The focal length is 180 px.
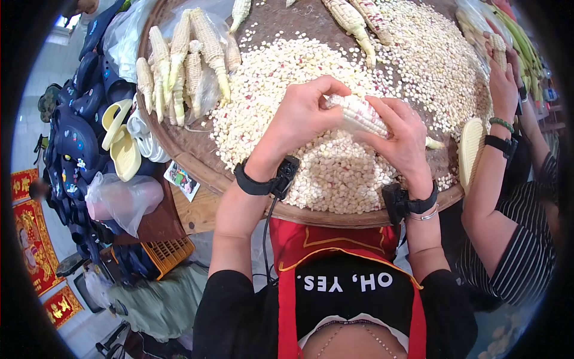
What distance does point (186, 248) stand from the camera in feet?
3.393

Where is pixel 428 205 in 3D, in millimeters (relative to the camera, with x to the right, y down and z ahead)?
(217, 46, 227)

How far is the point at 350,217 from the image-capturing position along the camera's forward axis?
0.323 meters

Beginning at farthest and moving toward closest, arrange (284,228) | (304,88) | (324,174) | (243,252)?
1. (284,228)
2. (324,174)
3. (243,252)
4. (304,88)

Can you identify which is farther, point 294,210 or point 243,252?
point 294,210

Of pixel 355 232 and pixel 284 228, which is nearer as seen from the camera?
pixel 355 232

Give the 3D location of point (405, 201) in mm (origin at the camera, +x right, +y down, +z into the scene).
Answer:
(183, 40, 250)

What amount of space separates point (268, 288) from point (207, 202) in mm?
272

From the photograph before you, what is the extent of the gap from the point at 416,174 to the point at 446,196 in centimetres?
17.4

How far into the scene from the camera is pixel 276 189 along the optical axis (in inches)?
11.00

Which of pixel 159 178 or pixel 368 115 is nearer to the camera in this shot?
pixel 368 115

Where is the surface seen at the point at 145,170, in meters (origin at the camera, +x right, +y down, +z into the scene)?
(-0.422, -0.016, 0.407)

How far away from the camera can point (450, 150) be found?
0.289 m

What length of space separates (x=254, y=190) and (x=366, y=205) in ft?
0.717

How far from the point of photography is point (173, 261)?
0.886 meters

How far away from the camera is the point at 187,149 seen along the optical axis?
361 mm

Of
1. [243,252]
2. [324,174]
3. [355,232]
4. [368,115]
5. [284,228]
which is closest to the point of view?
[368,115]

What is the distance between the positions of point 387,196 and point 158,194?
54.0 centimetres

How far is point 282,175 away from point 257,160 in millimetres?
60

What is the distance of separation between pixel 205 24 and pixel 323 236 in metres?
0.539

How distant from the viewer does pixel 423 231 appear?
245 millimetres

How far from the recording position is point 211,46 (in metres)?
0.272

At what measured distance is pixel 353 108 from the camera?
8.36 inches
